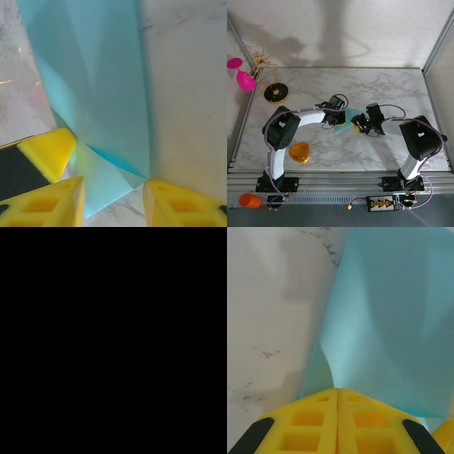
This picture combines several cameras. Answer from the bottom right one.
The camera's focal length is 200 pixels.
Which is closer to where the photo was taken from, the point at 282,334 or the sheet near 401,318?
The point at 282,334.
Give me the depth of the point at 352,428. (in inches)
2.3 in.
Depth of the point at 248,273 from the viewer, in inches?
2.7 in.
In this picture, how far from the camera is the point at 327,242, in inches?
3.1 in.
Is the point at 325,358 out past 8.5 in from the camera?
No.
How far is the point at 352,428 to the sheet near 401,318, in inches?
2.4 in.
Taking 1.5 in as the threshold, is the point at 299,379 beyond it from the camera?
Yes.
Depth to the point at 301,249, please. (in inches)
2.9 in.
